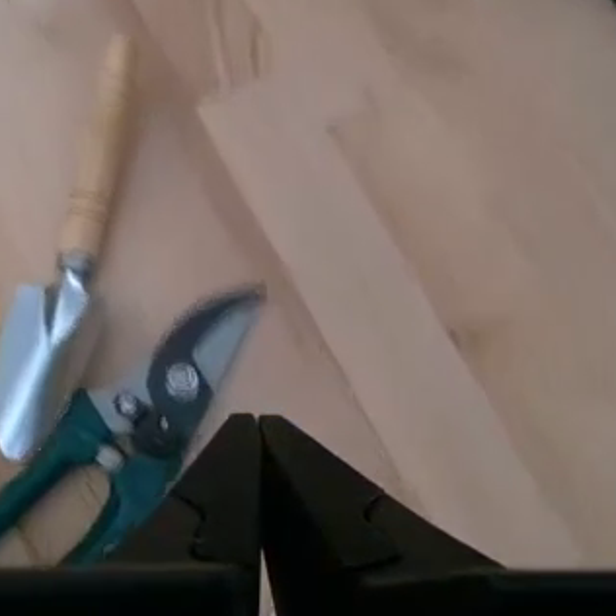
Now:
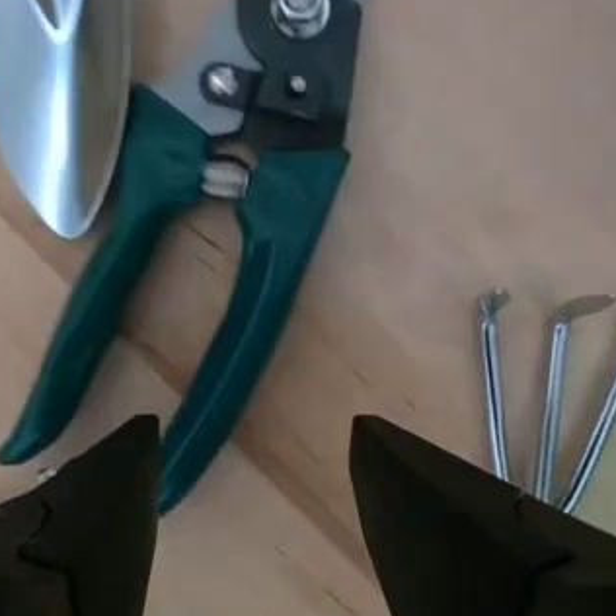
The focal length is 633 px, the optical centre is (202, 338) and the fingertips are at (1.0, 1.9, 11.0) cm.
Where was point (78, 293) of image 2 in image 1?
[1, 494]
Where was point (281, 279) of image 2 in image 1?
[120, 526]
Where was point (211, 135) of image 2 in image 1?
[111, 431]
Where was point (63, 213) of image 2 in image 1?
[11, 446]
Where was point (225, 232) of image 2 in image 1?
[100, 485]
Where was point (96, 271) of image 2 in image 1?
[15, 486]
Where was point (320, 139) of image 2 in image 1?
[166, 453]
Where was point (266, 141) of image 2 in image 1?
[139, 445]
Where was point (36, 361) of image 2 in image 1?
out of view
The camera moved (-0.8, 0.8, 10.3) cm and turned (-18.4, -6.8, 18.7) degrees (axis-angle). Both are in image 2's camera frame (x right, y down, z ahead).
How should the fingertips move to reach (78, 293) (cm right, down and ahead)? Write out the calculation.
Match in image 1: (1, 494)
Lens distortion: small, but there's too little parallax to triangulate reliably
Estimated depth ≈ 14.4 cm
Right of the camera = (x - centre x) * depth / focal length = (78 - 202) * 14.4 / 633 = -2.8 cm
Down from the camera = (y - centre y) * depth / focal length = (293 - 338) * 14.4 / 633 = -1.0 cm
Offset = (right, down, depth) - fingertips = (-2.8, -1.0, 14.4) - (1.0, 1.9, 11.0) = (-3.8, -2.9, 3.4) cm
Between the fingers? no
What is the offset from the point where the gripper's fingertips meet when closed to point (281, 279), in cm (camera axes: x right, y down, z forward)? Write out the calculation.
Match in image 1: (120, 526)
Lens distortion: small
Corrected for the turn = (120, 526) rotated by (18.4, 6.8, -18.7) degrees = (226, 324)
Shift in x = 226 - 281 = -55 px
Pixels from centre = 226 - 202 = 24 px
Depth = (focal length * move right - pixels from centre * move ahead) / shift = (633 * (-0.8) - 24 * 10.3) / (-55) = (-506.4 - 247.2) / (-55) = -753.6 / (-55) = 13.7 cm
Right of the camera = (x - centre x) * depth / focal length = (281 - 202) * 13.7 / 633 = 1.7 cm
Down from the camera = (y - centre y) * depth / focal length = (279 - 338) * 13.7 / 633 = -1.3 cm
Offset = (right, down, depth) - fingertips = (1.7, -1.3, 13.7) - (1.0, 1.9, 11.0) = (0.7, -3.2, 2.7) cm
Between the fingers? no
